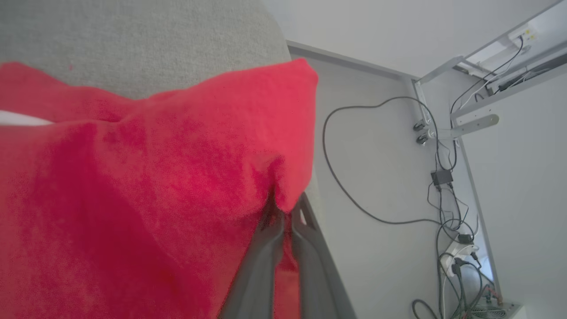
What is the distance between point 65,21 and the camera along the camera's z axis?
174mm

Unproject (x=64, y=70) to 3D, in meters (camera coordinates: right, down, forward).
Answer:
(-0.173, -0.071, 0.162)

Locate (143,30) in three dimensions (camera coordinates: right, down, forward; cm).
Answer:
(-13.8, -12.8, 20.8)

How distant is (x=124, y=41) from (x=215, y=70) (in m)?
0.084

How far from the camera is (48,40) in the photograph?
0.534ft

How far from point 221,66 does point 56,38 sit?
13.8 centimetres

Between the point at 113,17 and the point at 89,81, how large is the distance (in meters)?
0.078

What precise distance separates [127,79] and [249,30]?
0.165m

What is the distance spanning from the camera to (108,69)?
0.178 m

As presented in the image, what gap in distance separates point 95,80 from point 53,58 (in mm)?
35

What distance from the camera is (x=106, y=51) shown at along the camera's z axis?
182mm

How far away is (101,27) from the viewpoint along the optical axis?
7.40 inches

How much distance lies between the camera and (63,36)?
17.0 cm

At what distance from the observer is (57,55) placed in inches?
6.41

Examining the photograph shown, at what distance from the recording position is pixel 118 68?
0.600 feet

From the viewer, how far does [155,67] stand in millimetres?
200

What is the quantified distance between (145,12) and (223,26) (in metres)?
0.083

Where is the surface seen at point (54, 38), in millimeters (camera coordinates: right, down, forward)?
(-188, -100, 165)
